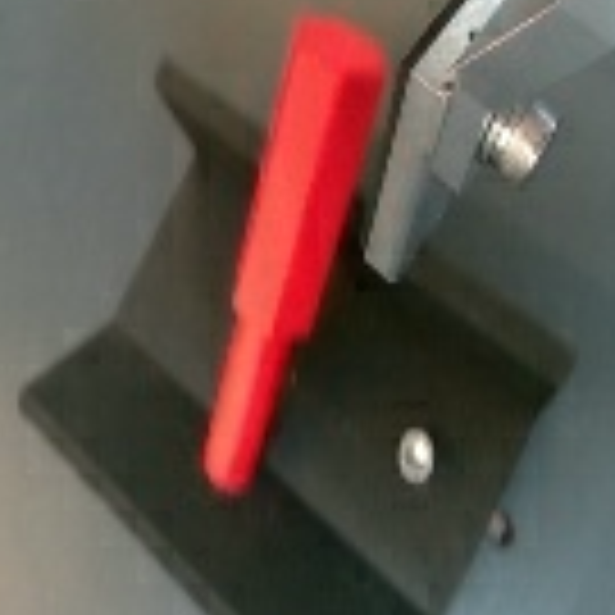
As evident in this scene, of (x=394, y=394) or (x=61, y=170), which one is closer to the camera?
(x=394, y=394)

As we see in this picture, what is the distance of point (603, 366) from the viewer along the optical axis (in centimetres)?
21.4

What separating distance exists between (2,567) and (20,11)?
15.9 centimetres

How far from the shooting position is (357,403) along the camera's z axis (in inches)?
8.47

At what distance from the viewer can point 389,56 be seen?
23.9 centimetres

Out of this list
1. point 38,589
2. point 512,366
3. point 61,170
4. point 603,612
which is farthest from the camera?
point 61,170

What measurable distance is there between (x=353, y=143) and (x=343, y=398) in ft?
0.245

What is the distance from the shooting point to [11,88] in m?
0.261

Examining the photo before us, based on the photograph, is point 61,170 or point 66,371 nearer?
point 66,371

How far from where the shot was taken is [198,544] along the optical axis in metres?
0.189

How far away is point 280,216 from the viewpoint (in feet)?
0.539

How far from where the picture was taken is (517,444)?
0.208 meters

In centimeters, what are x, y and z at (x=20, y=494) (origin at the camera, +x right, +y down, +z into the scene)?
(-9.7, 4.8, 23.4)

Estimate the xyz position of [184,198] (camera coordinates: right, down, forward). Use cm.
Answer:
(-4.1, -2.7, 23.4)

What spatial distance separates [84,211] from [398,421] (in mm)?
122

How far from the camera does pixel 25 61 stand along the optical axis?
0.859ft

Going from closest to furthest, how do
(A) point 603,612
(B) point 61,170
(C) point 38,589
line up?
(A) point 603,612 → (C) point 38,589 → (B) point 61,170

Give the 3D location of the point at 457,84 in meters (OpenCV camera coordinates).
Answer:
(0.019, -0.022, 0.095)

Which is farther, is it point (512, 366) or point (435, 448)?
point (435, 448)

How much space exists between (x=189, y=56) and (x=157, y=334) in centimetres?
7.9

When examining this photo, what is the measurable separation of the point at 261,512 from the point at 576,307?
0.328ft

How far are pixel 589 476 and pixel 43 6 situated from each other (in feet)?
0.738

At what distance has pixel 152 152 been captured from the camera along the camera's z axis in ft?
0.809
